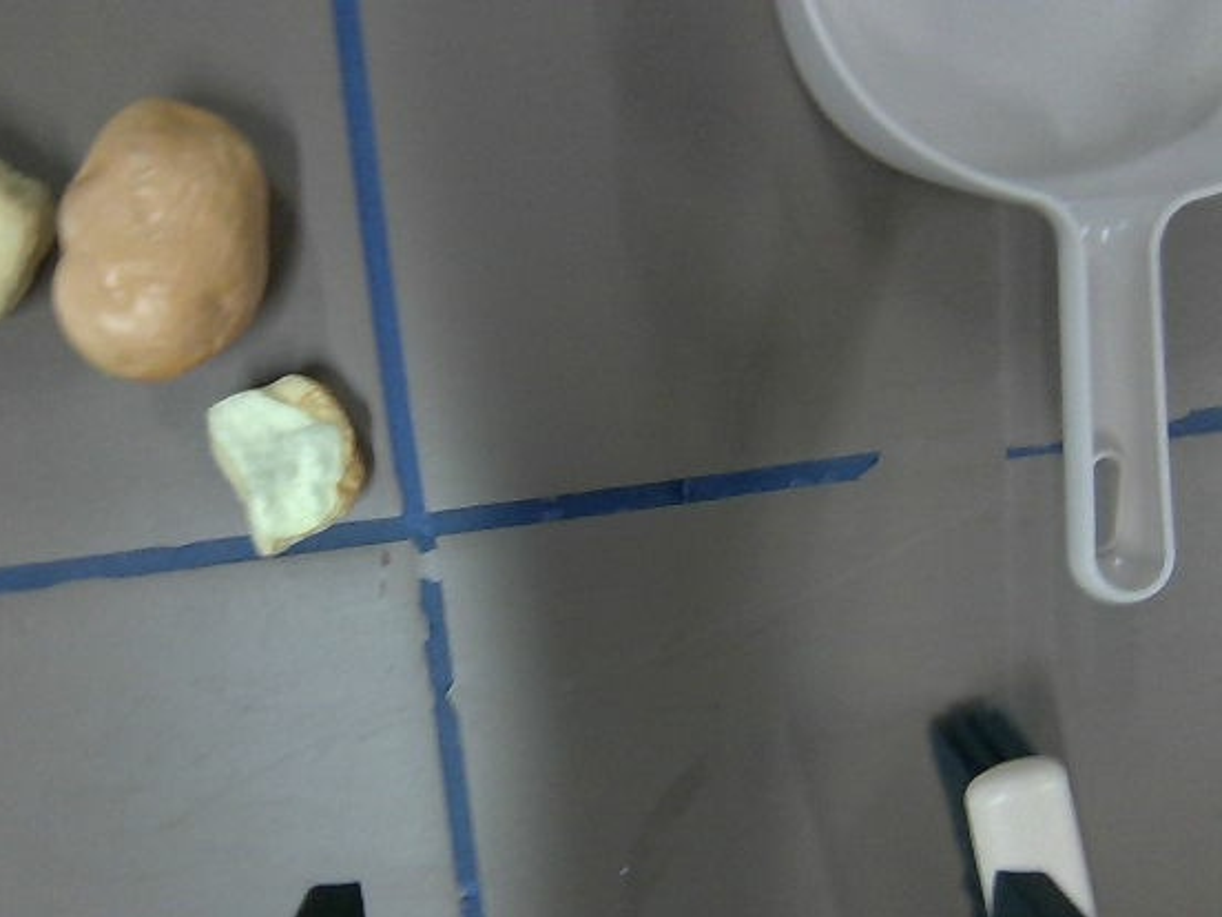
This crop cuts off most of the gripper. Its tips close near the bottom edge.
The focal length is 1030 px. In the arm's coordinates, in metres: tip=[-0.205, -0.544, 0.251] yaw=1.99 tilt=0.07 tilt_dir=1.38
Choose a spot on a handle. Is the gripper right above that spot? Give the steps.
Handle: at (1107, 244)
Spot straight below the gripper: (589, 580)
Gap right in the image ≈ 0.174 m
Gap up in the image ≈ 0.122 m
Image right, in the arm's axes = (cos(yaw), sin(yaw)) = (cos(1.99), sin(1.99)) = (-0.407, 0.913)
Image up, in the arm's axes = (-sin(yaw), cos(yaw)) = (-0.913, -0.407)
Move = gap right * image right + gap up * image up = 0.174 * (-0.407, 0.913) + 0.122 * (-0.913, -0.407) = (-0.182, 0.109) m
New position = tip + move = (-0.205, -0.544) + (-0.182, 0.109) = (-0.387, -0.435) m
Distance to move = sqrt((-0.182)^2 + 0.109^2) = 0.212 m
Lined up (within 0.02 m)? 0.212 >= 0.02, so no
